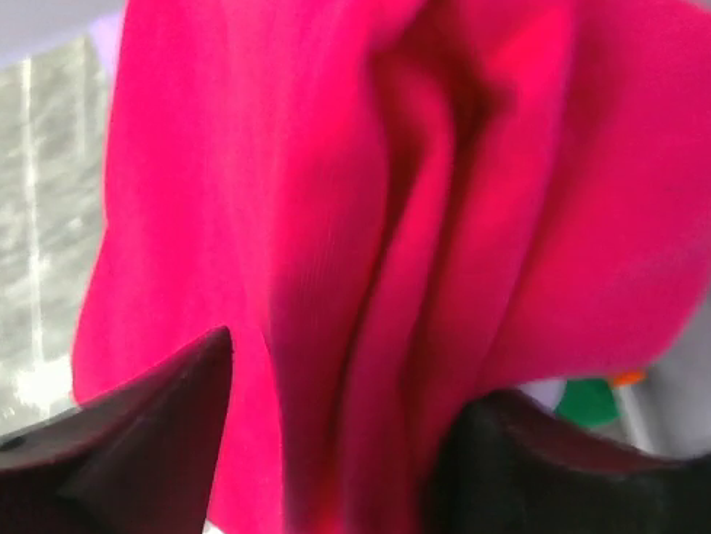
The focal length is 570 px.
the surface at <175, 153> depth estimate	21.1 cm.
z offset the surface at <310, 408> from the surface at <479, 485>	2.3 cm.
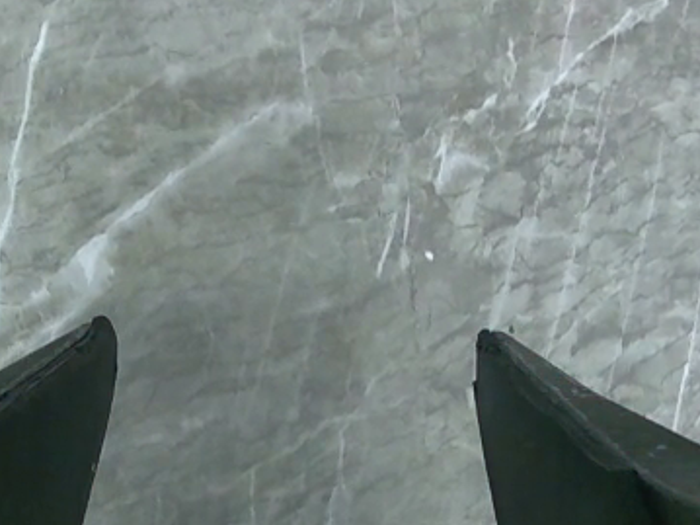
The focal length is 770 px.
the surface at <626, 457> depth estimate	8.6 cm.
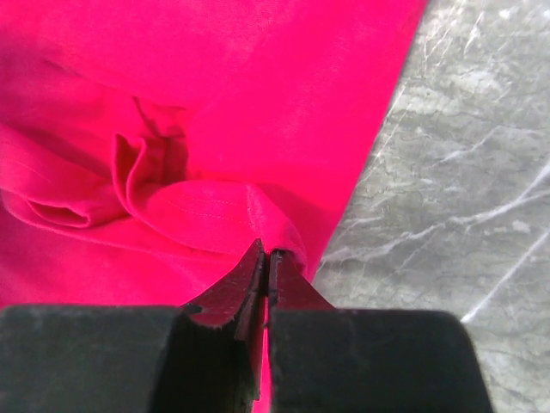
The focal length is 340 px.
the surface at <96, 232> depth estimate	17.8 cm.
